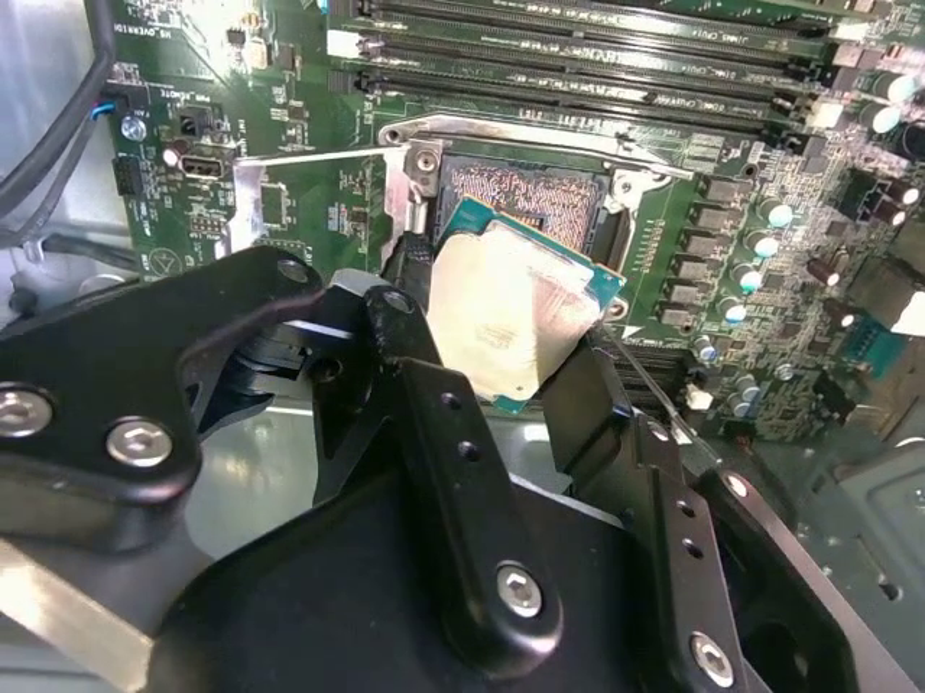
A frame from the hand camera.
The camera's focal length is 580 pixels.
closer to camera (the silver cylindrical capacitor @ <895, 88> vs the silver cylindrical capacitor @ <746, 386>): The silver cylindrical capacitor @ <895, 88>.
